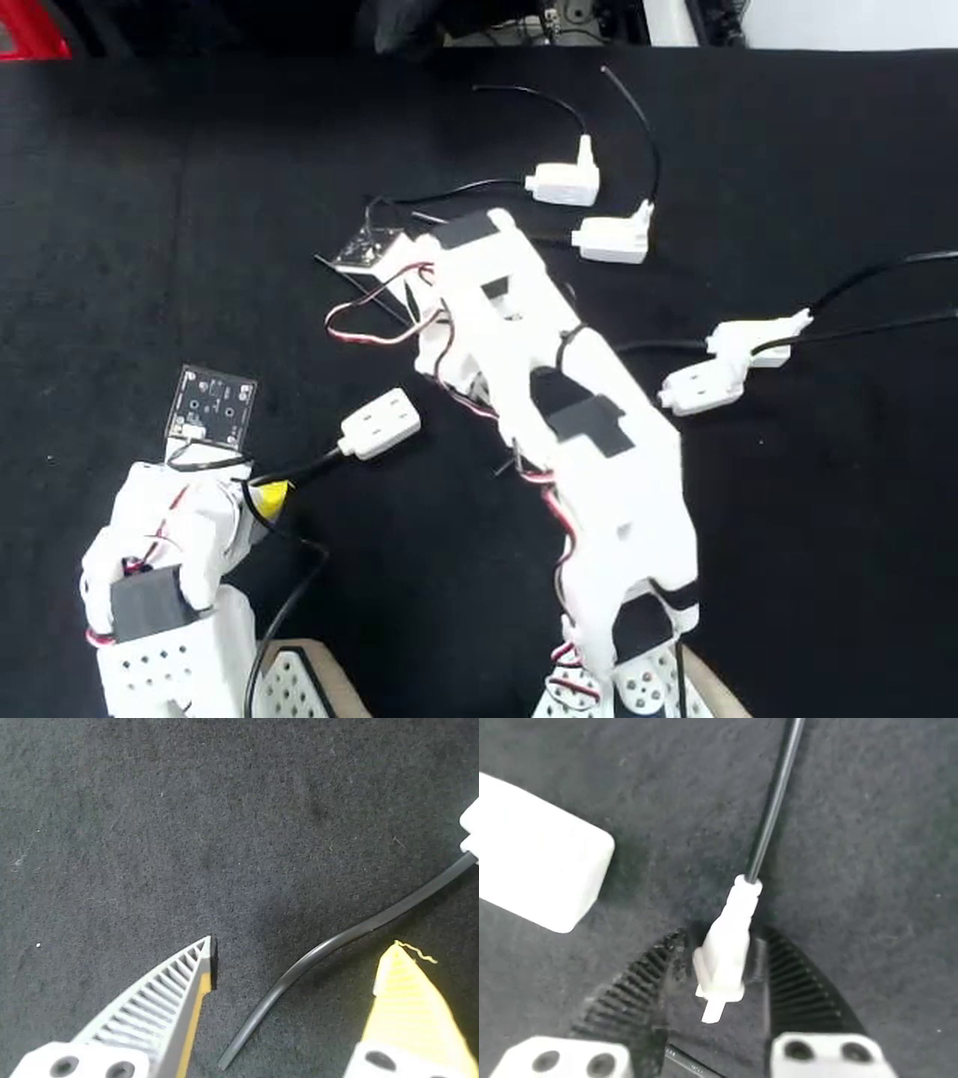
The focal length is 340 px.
Checking: how far is the spot at pixel [880, 873] from my camera right now in mm?

105 mm

how far is the white outlet block located at [540, 860] from the white two-prong plug located at [724, 962] in real life
I need it in mm.

65 mm

depth from camera for the white two-prong plug located at [724, 962]
I need it in mm.

112 mm

How far is the white outlet block located at [540, 860] from where the picture was taken in mm?

100 mm

For this image, is the spot at pixel [808, 747] less than 200 mm away from the camera?

yes

What is the distance between the camera and the spot at pixel [865, 752] in mm?

87 mm

Work out how far the spot at pixel [511, 753] is from the camera's viewpoint. I need it in mm.

95 mm

Is the spot at pixel [745, 1064] located more distant from the camera compared to the spot at pixel [858, 821]?

yes

